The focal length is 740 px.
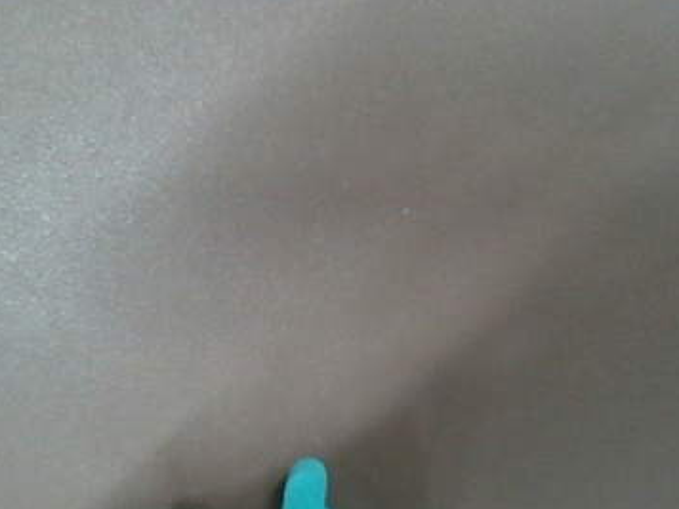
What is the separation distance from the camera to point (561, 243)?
0.505ft

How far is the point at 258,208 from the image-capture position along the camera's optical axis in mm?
151

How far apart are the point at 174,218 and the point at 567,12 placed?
0.089 metres

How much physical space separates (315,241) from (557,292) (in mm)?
52

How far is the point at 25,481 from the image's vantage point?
0.156m

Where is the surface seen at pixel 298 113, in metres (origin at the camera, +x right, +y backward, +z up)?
(-0.008, -0.150, 0.028)

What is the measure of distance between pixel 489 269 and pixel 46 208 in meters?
0.091

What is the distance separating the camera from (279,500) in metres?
0.158

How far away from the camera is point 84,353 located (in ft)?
0.504

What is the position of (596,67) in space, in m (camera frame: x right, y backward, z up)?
(0.052, -0.150, 0.038)

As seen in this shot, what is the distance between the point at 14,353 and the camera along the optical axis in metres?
0.153

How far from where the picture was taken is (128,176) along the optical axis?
0.492 feet

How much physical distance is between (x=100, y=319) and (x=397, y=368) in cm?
6.3

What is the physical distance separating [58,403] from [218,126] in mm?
67

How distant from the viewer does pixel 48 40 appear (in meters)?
0.147

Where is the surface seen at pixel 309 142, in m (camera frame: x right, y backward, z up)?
(-0.006, -0.150, 0.023)

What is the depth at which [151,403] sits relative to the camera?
155mm

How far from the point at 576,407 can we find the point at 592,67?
0.235 ft
